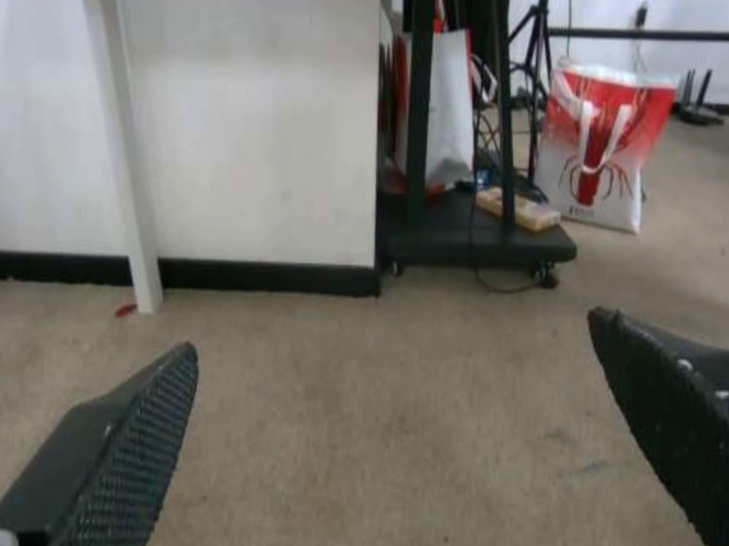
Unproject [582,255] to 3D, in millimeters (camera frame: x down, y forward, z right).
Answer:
(-28, 1135, 518)

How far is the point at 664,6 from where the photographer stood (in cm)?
265.5

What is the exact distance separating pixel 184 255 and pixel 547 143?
959 millimetres

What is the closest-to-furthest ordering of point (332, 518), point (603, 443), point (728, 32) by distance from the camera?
point (332, 518)
point (603, 443)
point (728, 32)

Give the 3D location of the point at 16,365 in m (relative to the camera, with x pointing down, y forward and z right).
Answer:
(0.110, 0.725, -0.551)

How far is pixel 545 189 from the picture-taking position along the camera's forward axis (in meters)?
1.325

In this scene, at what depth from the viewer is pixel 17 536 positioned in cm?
6.3

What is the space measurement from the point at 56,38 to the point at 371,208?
58.7cm

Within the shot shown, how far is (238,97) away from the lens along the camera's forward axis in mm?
827

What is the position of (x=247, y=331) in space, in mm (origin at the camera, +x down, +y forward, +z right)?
(79, 820, -202)

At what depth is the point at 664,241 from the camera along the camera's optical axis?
123.6cm

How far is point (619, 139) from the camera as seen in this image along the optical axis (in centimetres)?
120.0

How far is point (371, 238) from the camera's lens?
903 mm

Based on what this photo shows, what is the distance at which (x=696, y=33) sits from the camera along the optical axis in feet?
8.323

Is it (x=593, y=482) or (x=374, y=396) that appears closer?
(x=593, y=482)

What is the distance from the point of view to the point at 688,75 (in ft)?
9.026

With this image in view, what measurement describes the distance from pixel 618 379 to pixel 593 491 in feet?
1.794

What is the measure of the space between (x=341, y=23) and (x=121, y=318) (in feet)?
1.805

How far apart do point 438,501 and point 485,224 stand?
58.3cm

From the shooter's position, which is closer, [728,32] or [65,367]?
[65,367]

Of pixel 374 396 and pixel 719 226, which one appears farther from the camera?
pixel 719 226

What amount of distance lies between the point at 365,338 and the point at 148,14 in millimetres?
546

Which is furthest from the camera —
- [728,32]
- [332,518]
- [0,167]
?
[728,32]
